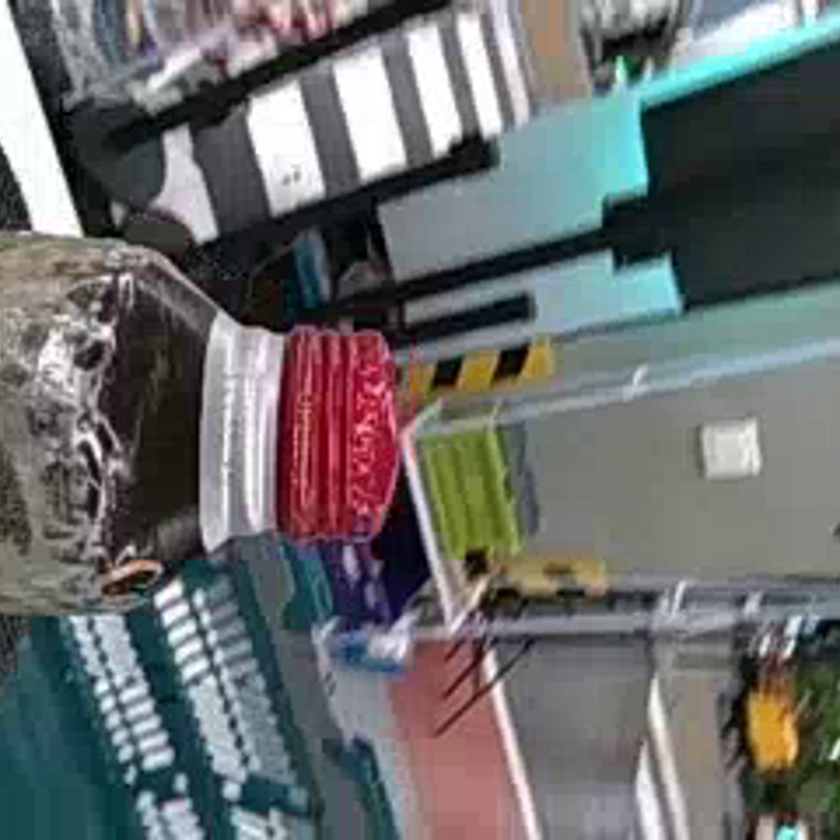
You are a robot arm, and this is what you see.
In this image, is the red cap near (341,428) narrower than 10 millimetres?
No

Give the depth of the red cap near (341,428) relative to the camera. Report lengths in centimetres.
Around 14.1 centimetres

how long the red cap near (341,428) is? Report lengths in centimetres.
Around 3.9 centimetres

